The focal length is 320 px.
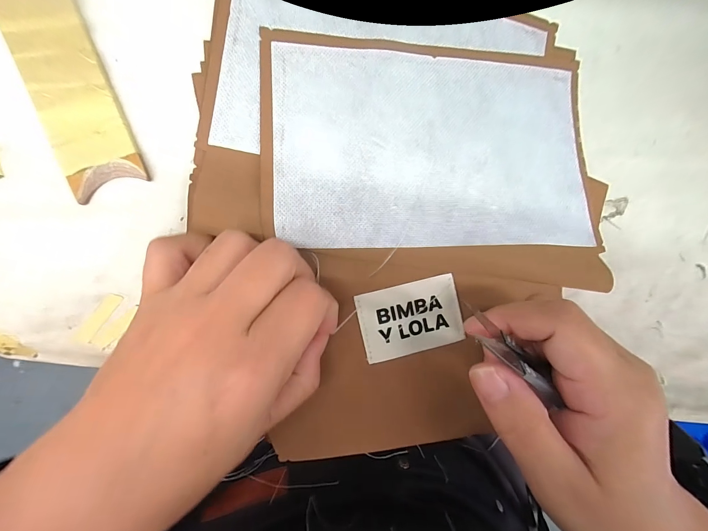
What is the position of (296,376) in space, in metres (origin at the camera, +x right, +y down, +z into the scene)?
(-0.027, 0.052, 0.151)

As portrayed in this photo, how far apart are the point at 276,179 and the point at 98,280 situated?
0.329 ft

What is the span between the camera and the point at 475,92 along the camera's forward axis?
0.605 ft

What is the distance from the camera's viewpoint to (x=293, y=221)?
0.160 metres

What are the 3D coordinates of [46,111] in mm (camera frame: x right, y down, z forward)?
(-145, -73, 153)

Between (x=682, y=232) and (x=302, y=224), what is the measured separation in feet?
0.826

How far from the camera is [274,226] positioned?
0.525 feet

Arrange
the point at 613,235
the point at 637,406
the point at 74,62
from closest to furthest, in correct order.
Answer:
the point at 637,406 → the point at 74,62 → the point at 613,235

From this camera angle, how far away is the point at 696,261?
8.44 inches

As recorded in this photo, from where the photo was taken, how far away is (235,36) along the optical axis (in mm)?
167

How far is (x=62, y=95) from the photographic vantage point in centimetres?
15.3

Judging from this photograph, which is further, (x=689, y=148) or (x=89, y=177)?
(x=689, y=148)

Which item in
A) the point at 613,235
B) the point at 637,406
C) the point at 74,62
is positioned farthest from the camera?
the point at 613,235

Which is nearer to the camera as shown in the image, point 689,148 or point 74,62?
point 74,62

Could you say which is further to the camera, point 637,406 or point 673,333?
point 673,333

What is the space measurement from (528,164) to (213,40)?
18.3 centimetres

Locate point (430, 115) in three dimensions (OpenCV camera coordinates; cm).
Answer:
(4.2, -8.3, 17.9)

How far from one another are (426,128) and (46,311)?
21.1 cm

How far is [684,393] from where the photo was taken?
0.697ft

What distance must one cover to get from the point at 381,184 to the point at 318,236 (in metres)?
0.043

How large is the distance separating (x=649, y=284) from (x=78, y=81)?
1.118 ft

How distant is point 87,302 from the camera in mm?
157

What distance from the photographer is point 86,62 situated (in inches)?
6.10
